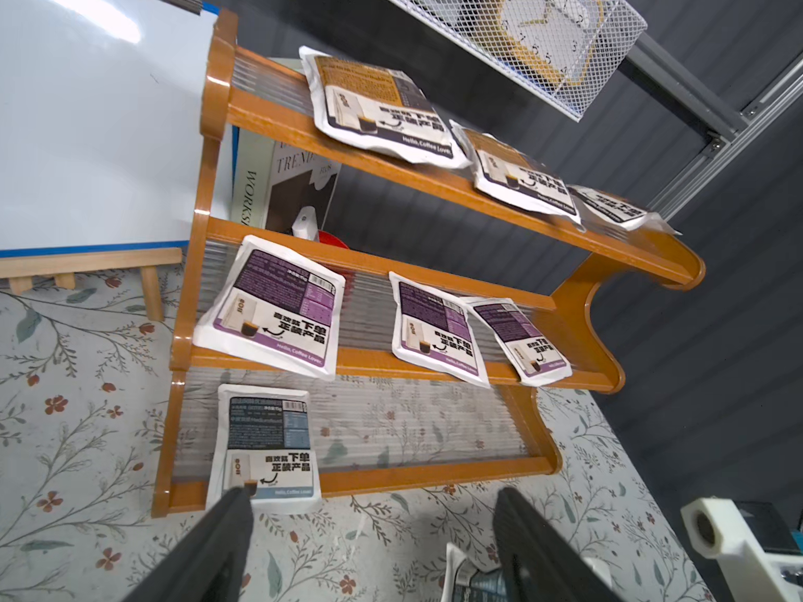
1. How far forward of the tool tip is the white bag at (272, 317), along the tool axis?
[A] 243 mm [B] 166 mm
B
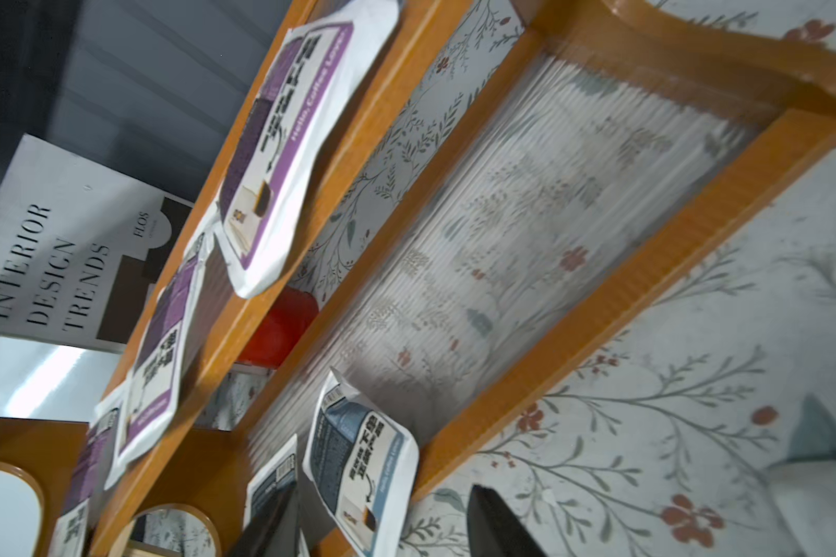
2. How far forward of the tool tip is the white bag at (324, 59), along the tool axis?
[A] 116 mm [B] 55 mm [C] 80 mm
C
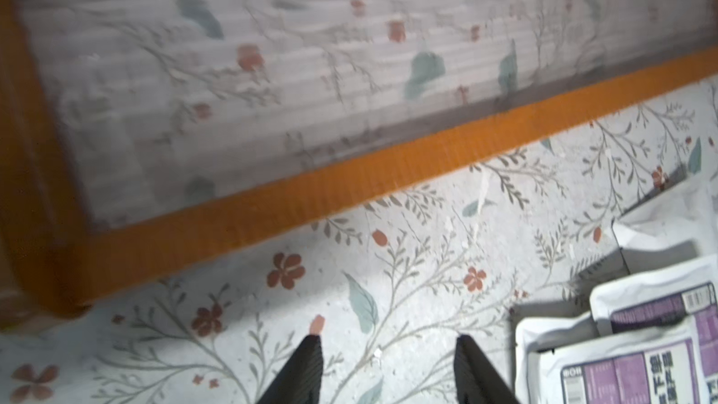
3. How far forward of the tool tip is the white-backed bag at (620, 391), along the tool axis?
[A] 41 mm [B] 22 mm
A
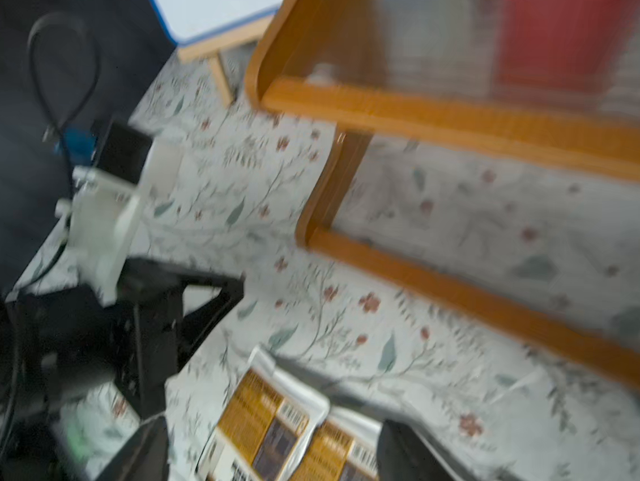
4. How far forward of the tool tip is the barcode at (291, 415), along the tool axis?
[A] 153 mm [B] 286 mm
A
